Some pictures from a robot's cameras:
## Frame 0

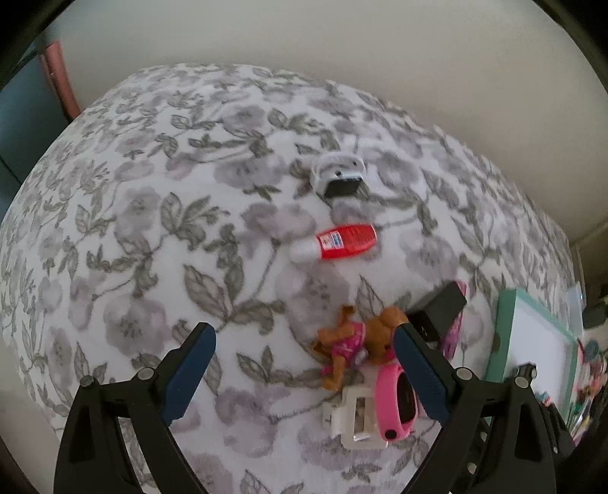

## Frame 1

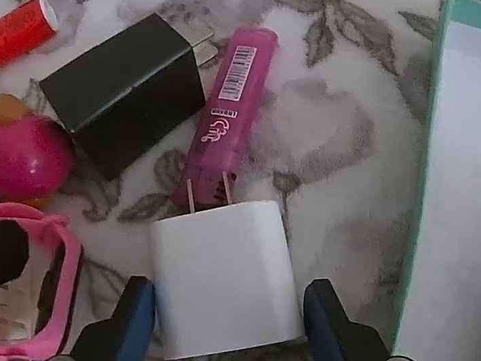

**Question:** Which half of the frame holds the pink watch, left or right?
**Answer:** Left

